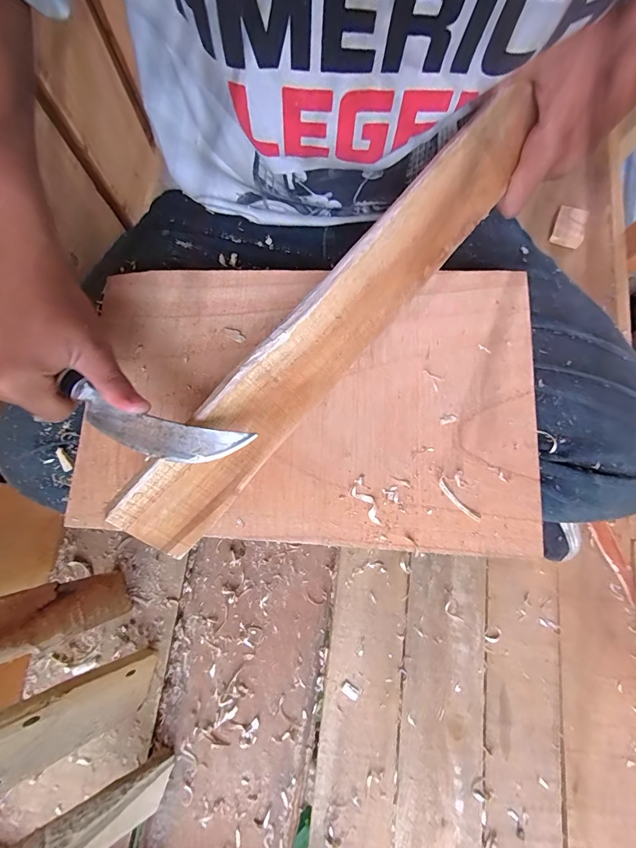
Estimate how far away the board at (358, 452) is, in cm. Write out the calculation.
Opposite edges: (80, 431), (536, 458)
True size: about 33.2 cm
Apparent size = sqrt((536 - 80)^2 + (458 - 431)^2) = 457 px
Focal length: about 390 px
Distance from the camera = focal length * true size / apparent size = 390 * 33.2 / 457 = 28.3 cm
